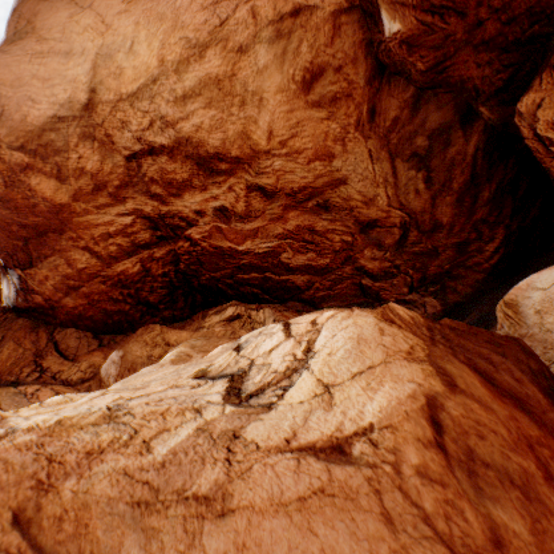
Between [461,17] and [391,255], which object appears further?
[391,255]

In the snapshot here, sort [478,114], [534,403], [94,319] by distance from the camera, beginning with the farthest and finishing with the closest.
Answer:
[94,319] > [478,114] > [534,403]

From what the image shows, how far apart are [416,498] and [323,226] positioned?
12.3m

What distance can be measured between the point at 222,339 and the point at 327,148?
7.46 meters

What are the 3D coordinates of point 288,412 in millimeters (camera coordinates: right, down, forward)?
(155, 1817, 6199)

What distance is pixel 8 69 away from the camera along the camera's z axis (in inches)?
545

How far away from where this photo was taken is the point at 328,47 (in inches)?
554

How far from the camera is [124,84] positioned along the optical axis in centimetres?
1347

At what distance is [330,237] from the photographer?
1678 centimetres

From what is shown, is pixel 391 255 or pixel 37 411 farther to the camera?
pixel 391 255

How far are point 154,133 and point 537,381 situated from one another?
42.0 feet

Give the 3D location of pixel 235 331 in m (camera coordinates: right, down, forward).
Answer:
(-1.42, 1.74, 14.81)

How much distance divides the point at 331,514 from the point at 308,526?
0.27 meters

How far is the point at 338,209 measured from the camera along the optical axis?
15.7m

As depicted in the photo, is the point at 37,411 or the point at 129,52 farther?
the point at 129,52

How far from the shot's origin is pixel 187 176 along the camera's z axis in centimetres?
1506

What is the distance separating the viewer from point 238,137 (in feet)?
46.7

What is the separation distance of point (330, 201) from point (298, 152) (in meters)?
2.27

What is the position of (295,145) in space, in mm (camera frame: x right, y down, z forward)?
(643, -4654, 14394)

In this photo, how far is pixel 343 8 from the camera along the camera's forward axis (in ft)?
48.4

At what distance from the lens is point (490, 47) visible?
44.0ft

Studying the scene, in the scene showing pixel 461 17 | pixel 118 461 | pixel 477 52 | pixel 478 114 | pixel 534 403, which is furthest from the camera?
pixel 478 114

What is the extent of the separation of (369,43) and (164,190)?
949 centimetres
